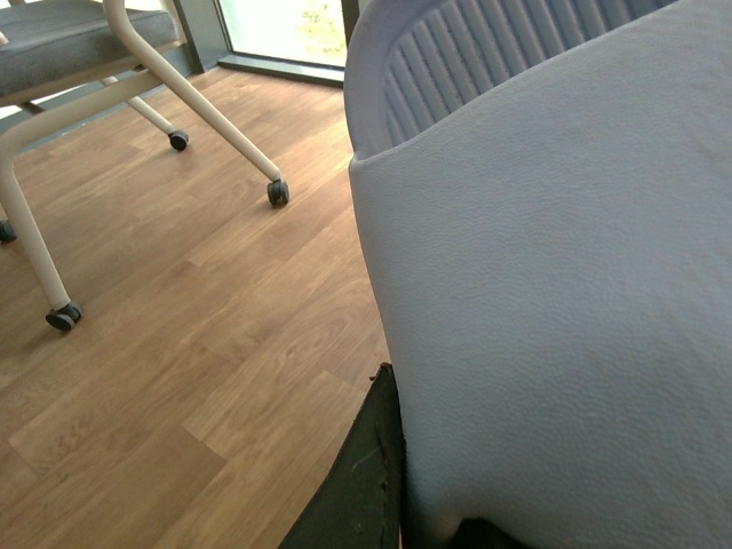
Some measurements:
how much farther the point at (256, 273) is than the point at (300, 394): 21.1 cm
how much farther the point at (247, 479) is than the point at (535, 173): 52.9 cm
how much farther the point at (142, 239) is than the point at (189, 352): 25.6 cm
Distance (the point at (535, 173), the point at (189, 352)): 77.5 cm
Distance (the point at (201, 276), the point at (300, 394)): 36.2 cm
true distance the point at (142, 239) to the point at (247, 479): 64.8 cm
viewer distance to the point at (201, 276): 89.7 cm
